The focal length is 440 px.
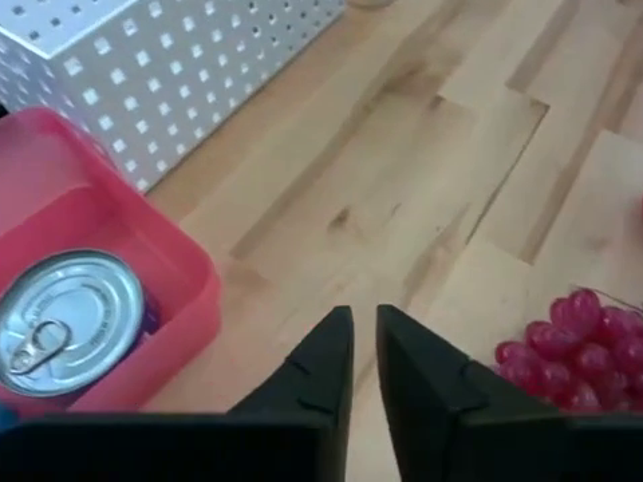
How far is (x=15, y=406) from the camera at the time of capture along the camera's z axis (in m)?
0.247

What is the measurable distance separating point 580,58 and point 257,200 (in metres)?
0.330

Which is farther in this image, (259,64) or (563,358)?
(259,64)

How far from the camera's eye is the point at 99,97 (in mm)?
248

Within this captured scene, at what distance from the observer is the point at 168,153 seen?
1.042 feet

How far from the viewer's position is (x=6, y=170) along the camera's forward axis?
0.948 ft

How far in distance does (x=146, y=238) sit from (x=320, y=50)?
23.7 centimetres

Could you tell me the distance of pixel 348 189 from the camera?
1.064 feet

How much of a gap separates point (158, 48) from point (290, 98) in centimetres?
12.9

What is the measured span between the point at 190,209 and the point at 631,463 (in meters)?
0.308

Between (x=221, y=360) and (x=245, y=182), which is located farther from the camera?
(x=245, y=182)

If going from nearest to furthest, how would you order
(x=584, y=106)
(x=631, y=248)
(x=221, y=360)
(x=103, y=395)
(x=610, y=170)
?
(x=103, y=395)
(x=221, y=360)
(x=631, y=248)
(x=610, y=170)
(x=584, y=106)

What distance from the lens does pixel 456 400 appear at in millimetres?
61

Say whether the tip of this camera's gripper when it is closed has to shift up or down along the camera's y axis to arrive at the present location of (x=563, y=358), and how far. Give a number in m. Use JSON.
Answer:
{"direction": "down", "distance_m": 0.040}

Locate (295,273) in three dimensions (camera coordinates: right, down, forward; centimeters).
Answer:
(-1.7, 2.2, 29.0)

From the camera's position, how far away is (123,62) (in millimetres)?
250

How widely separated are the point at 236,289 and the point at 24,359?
4.73 inches

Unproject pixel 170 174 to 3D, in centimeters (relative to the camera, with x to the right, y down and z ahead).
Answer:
(-11.5, -5.0, 33.2)

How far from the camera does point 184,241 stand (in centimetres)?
23.1

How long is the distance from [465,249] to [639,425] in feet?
0.897

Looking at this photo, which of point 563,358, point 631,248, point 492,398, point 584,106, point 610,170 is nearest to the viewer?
point 492,398

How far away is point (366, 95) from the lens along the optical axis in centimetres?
37.4

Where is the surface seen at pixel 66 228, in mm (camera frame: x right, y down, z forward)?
(-181, -9, 308)

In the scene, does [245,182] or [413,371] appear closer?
[413,371]

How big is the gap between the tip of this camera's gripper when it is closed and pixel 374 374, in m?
0.160

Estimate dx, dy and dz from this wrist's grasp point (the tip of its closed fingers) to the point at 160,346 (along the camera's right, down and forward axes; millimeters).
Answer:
(-89, 30, 99)

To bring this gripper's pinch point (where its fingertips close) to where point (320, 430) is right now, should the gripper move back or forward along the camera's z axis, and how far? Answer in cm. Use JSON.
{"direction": "back", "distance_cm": 7.4}
